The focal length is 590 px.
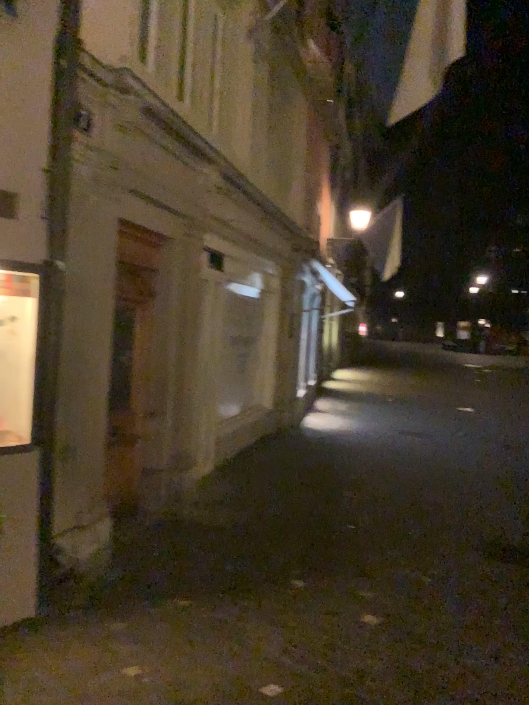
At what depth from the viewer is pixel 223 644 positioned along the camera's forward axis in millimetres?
3123

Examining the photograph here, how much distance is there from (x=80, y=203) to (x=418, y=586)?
3355 mm

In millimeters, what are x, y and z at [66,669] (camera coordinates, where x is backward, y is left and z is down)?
(-2779, 929, 1528)

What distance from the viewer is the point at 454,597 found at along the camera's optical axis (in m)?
3.95

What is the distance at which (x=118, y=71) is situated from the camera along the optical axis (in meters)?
3.54

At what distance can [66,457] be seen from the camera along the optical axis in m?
3.55

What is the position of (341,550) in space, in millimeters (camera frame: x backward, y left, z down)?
(-4676, -619, 1632)

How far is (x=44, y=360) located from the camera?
3.20 metres

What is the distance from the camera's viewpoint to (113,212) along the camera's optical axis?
3.93m

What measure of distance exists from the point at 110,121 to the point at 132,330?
5.92 feet

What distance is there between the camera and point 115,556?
4145 mm

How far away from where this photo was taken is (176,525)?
4.89 metres

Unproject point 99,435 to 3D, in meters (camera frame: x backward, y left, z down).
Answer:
(-3.92, 1.09, 0.60)

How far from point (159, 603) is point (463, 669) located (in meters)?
1.72

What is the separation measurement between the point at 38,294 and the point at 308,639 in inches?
93.9

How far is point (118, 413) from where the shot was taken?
4855 mm

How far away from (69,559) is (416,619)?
2.17 m

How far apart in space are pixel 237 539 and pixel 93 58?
3.56m
